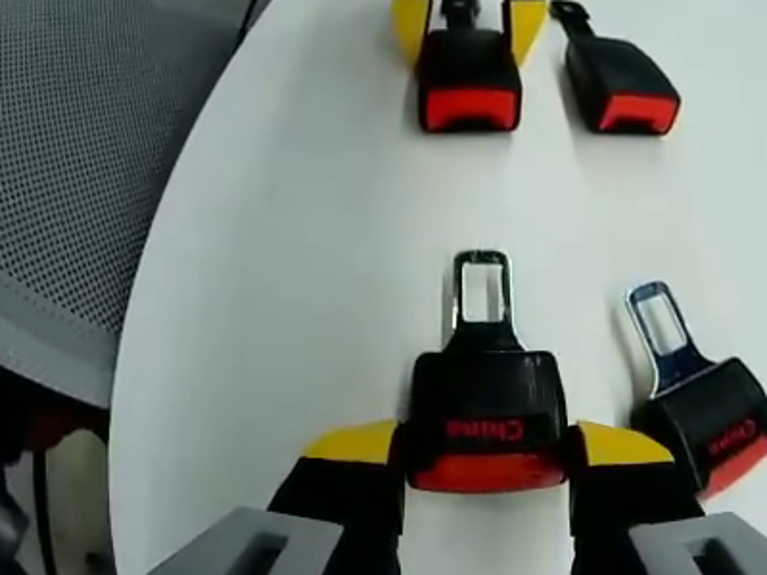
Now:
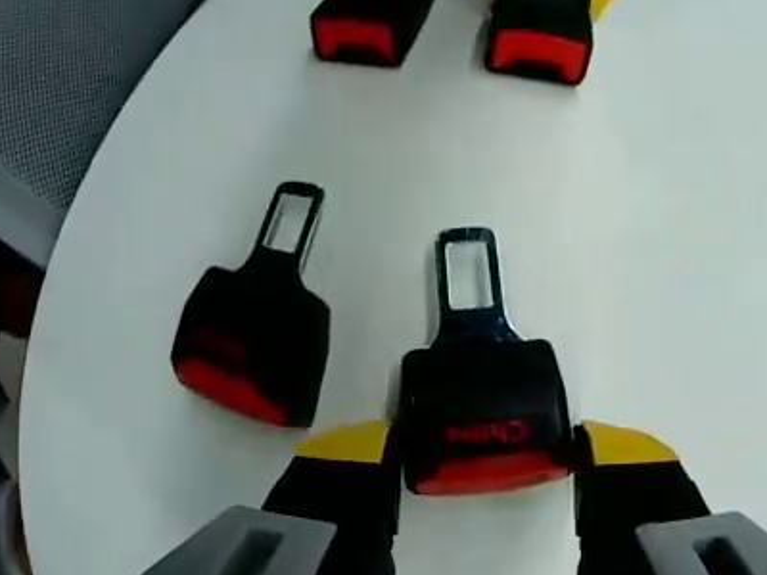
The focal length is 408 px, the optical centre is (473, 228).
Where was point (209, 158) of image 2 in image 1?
[321, 255]
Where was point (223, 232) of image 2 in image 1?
[379, 338]
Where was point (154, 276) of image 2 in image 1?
[296, 405]
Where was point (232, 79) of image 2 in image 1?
[309, 160]
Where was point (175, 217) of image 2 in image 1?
[300, 331]
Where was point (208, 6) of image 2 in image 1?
[231, 77]
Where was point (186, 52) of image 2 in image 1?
[228, 132]
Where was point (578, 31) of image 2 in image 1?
moved
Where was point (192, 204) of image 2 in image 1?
[320, 312]
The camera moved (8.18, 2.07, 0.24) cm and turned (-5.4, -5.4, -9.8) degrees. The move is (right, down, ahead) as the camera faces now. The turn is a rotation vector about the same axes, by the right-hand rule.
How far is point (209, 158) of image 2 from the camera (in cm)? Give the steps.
Same point in image 1: (321, 255)
Lens distortion: too large to triangulate
Depth ≈ 17.0 cm
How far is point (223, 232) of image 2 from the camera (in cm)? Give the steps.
Same point in image 1: (379, 338)
Lens distortion: too large to triangulate
Depth ≈ 15.4 cm
